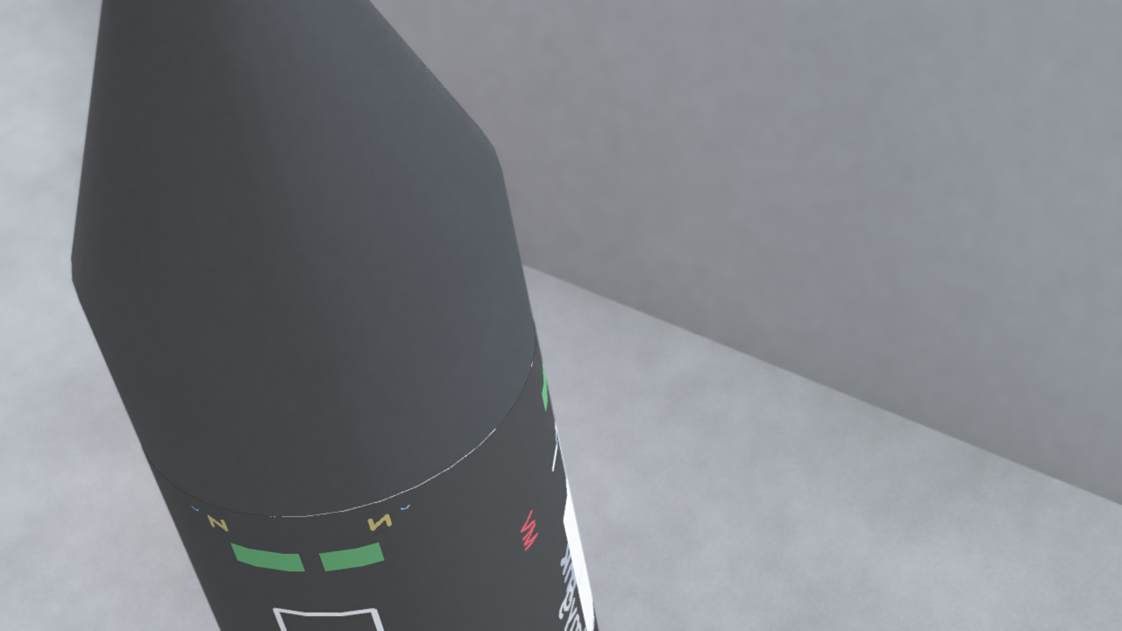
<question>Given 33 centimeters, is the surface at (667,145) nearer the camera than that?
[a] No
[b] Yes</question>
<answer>a</answer>
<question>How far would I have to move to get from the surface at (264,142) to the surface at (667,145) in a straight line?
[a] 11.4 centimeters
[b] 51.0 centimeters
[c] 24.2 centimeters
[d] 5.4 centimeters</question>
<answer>c</answer>
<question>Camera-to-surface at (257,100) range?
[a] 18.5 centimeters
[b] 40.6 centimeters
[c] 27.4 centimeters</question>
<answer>c</answer>
